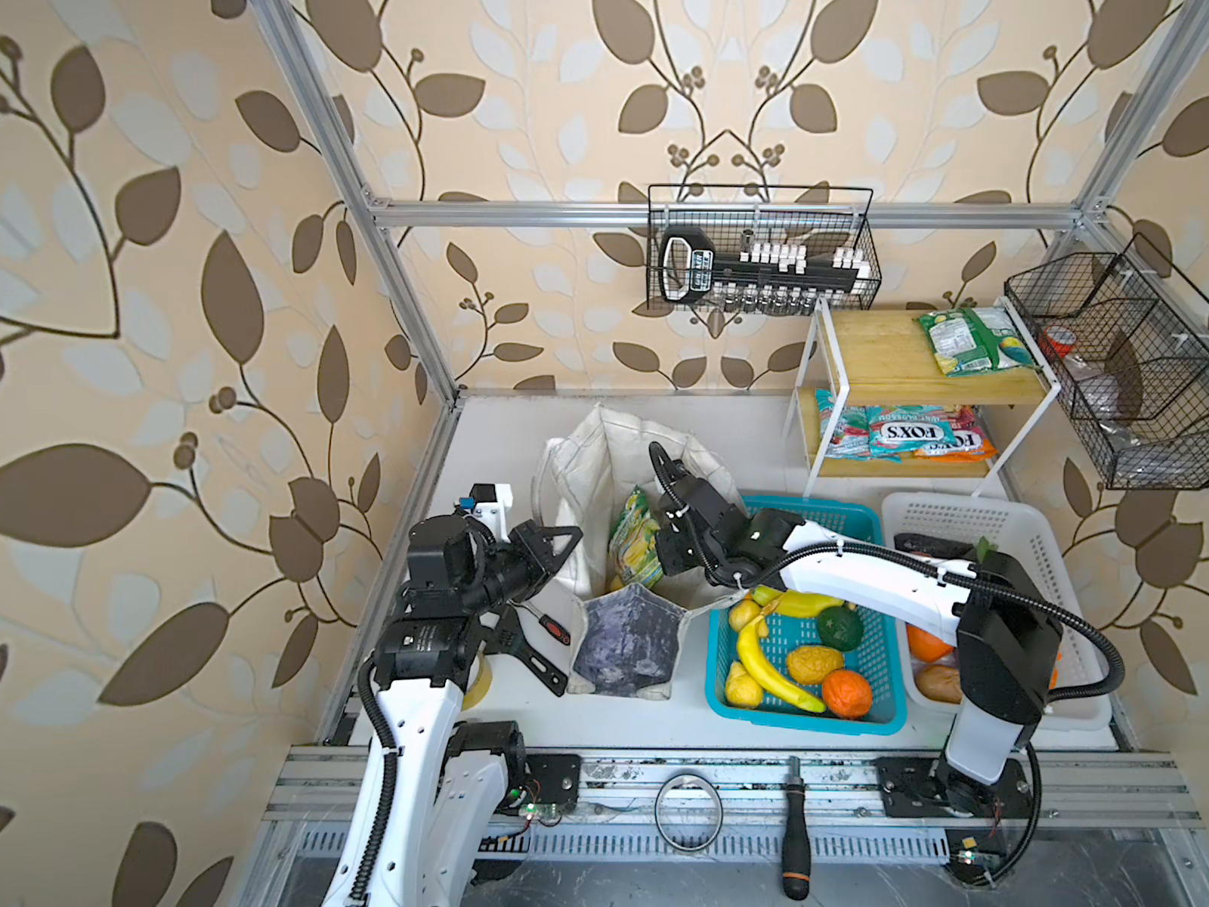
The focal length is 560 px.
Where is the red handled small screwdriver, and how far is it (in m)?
(547, 623), 0.890 m
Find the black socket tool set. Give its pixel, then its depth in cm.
(768, 278), 85.1 cm
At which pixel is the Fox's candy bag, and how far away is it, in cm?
(901, 433), 88.2 cm
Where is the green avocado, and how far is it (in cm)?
(840, 627), 83.1 cm
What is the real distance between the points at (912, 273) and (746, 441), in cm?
44.3
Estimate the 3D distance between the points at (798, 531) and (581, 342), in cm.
72.6
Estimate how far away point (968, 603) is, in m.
0.48
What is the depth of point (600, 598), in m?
0.65
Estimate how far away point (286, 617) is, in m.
0.78
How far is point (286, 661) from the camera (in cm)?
76.7
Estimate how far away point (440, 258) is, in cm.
101.5
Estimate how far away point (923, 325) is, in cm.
84.3
